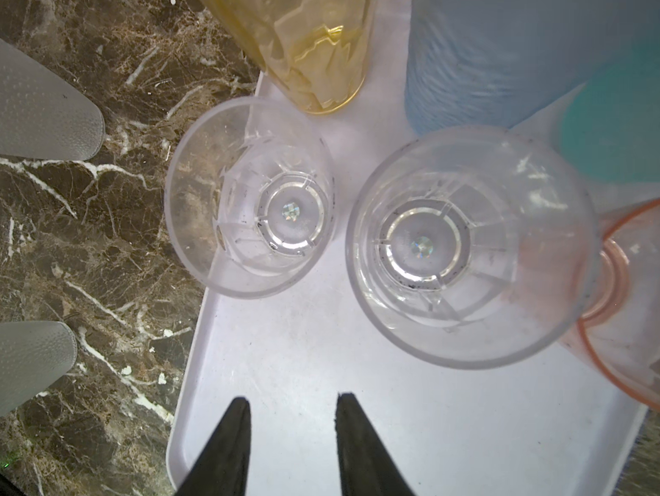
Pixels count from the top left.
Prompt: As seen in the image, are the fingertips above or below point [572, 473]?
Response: Above

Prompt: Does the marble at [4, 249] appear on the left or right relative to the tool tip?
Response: Left

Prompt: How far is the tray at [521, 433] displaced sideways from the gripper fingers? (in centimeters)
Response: 14.4cm to the right

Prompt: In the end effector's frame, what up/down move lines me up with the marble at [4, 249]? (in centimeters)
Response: 5.0cm down

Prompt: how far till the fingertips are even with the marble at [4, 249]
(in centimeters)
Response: Approx. 21.2cm

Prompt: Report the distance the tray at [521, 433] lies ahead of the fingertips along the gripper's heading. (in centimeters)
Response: Approx. 4.7cm

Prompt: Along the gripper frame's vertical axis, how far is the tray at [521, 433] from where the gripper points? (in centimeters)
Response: 8.9cm down

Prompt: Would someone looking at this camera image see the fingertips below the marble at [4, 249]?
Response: Yes

